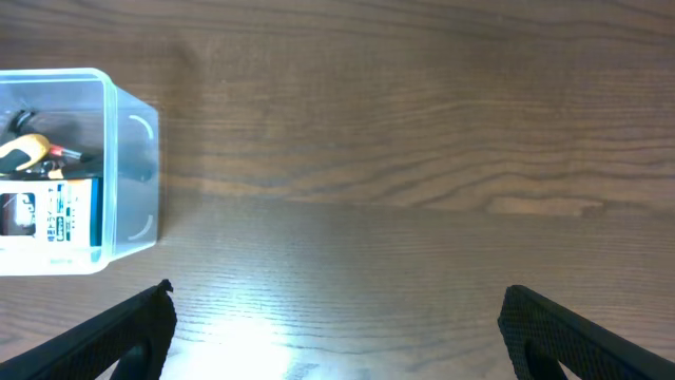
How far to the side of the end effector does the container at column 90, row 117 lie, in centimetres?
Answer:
29.2 left
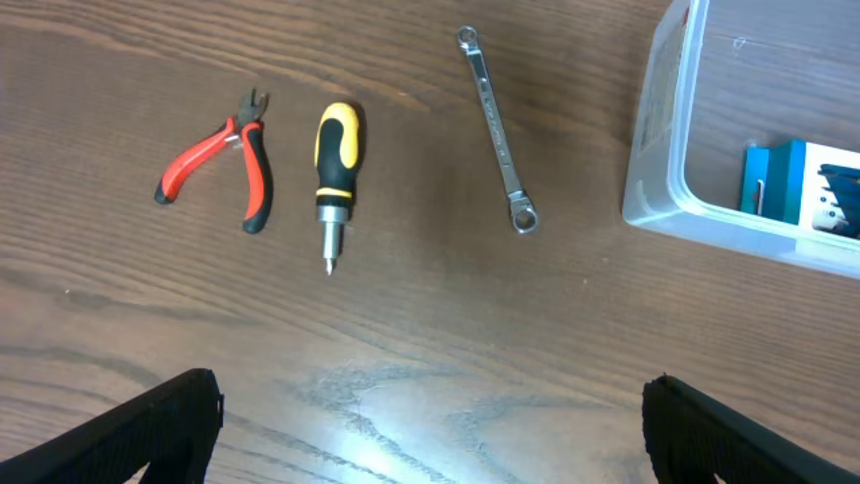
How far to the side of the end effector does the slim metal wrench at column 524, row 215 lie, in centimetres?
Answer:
6.6 right
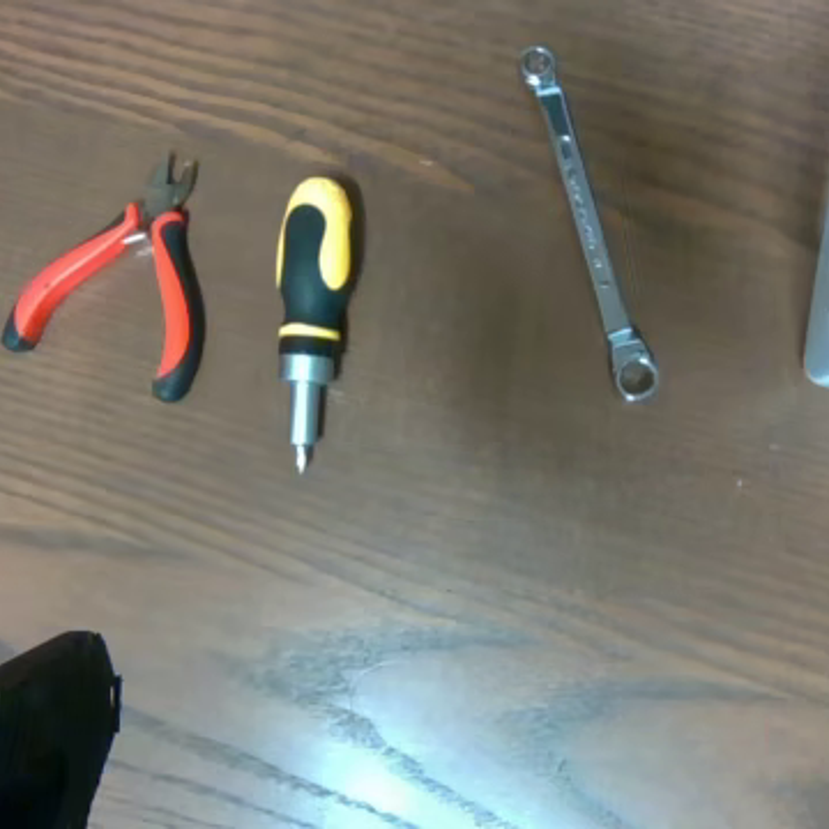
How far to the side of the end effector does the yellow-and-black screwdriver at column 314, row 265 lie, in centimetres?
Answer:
6.6 left
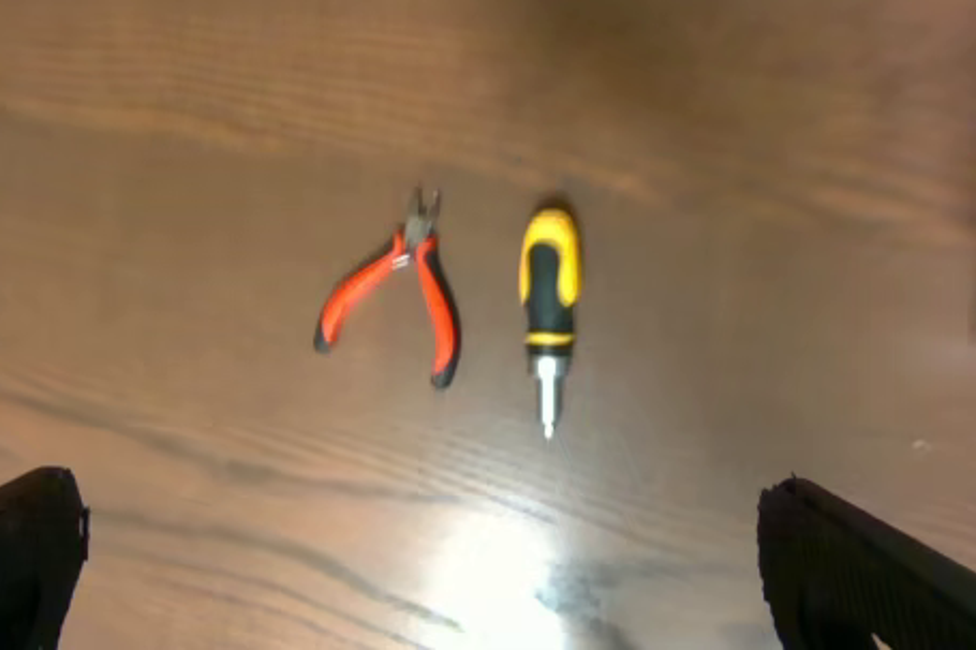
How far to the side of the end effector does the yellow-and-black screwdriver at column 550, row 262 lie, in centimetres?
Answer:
6.4 right
